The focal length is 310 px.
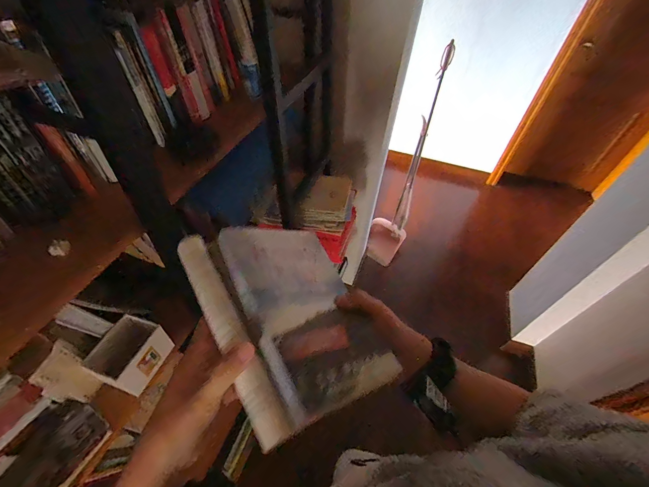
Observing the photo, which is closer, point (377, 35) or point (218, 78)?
point (218, 78)

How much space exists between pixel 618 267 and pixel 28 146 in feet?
5.49

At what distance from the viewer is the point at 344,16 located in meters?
0.85

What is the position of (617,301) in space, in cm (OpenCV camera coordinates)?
(114.5, 22.6, 119.2)

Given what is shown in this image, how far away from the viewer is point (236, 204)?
0.90m

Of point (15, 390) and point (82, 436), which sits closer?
point (15, 390)

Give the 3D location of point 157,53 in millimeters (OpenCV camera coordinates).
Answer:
(-312, -355, 572)

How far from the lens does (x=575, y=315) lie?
4.456ft

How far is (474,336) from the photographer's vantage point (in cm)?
180.6

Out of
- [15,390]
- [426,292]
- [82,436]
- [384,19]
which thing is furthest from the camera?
[426,292]

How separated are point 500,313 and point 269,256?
187.4cm

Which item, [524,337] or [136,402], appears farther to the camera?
[524,337]

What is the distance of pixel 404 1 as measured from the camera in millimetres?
765

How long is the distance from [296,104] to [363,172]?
14.88 inches

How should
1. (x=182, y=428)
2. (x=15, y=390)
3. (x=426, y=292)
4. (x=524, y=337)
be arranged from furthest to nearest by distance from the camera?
(x=426, y=292) > (x=524, y=337) > (x=15, y=390) > (x=182, y=428)

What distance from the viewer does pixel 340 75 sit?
96.1 centimetres

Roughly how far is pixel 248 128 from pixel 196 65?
19.7 centimetres

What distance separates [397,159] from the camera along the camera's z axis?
2414 millimetres

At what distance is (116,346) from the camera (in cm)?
61.8

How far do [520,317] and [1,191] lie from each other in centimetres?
239.9

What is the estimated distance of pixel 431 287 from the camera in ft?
6.00

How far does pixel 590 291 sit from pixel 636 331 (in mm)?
212

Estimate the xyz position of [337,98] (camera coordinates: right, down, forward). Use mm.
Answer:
(43, -479, 1007)
